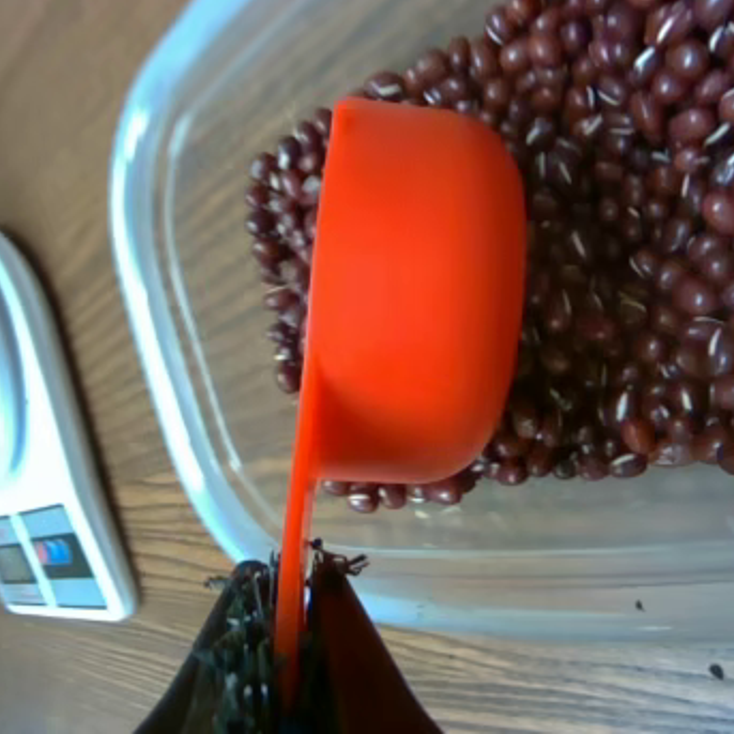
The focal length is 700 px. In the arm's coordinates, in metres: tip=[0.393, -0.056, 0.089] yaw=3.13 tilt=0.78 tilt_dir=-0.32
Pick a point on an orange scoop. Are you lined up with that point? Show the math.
Orange scoop: pixel (420, 253)
Where the gripper would land if it went straight down: (515, 475)
Error right in the image ≈ 0.003 m
Error up in the image ≈ 0.046 m
Image right, in the arm's axes = (cos(yaw), sin(yaw)) = (cos(3.13), sin(3.13)) = (-1.000, 0.012)
Image up, in the arm's axes = (-sin(yaw), cos(yaw)) = (-0.012, -1.000)
Move = error right × image right + error up × image up = 0.003 × (-1.000, 0.012) + 0.046 × (-0.012, -1.000) = (-0.004, -0.046) m
New position = tip + move = (0.393, -0.056) + (-0.004, -0.046) = (0.389, -0.102) m
Distance to move = √((-0.004)² + (-0.046)²) = 0.046 m
Lined up (within 0.02 m)? 0.046 ≥ 0.02, so no
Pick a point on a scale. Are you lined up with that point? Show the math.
Scale: pixel (35, 499)
Where the gripper would land if it went straight down: (515, 475)
Error right in the image ≈ -0.263 m
Error up in the image ≈ -0.096 m
Image right, in the arm's axes = (cos(yaw), sin(yaw)) = (cos(3.13), sin(3.13)) = (-1.000, 0.012)
Image up, in the arm's axes = (-sin(yaw), cos(yaw)) = (-0.012, -1.000)
Move = error right × image right + error up × image up = -0.263 × (-1.000, 0.012) + (-0.096) × (-0.012, -1.000) = (0.264, 0.093) m
New position = tip + move = (0.393, -0.056) + (0.264, 0.093) = (0.657, 0.037) m
Distance to move = √(0.264² + 0.093²) = 0.280 m
Lined up (within 0.02 m)? 0.280 ≥ 0.02, so no
